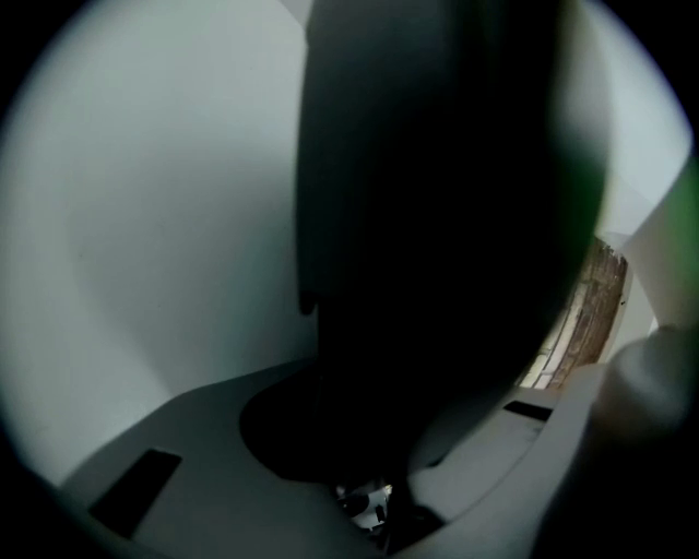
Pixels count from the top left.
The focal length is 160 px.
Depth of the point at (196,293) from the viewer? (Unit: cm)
approx. 5.4 centimeters

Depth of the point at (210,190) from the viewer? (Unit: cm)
approx. 5.1 centimeters

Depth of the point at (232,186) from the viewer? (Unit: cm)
approx. 5.7 centimeters

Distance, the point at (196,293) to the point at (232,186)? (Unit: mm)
approx. 48 millimeters

